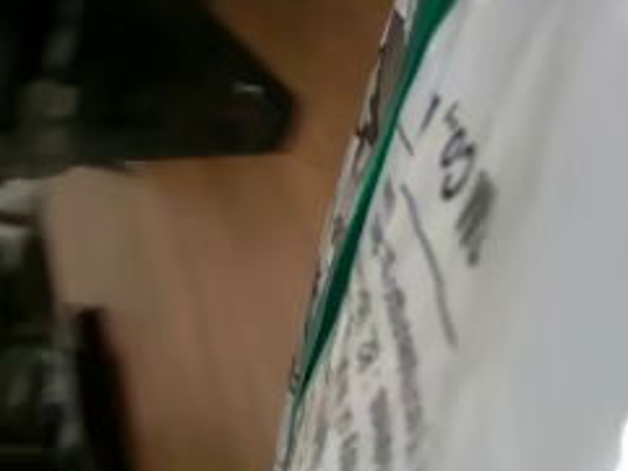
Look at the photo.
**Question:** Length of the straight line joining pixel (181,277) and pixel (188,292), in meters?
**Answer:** about 0.015 m

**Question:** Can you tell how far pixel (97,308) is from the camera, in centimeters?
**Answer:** about 58.3 cm

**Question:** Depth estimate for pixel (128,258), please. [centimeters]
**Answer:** about 54.1 cm

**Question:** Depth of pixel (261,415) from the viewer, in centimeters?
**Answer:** about 35.6 cm

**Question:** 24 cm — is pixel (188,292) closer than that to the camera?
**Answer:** no

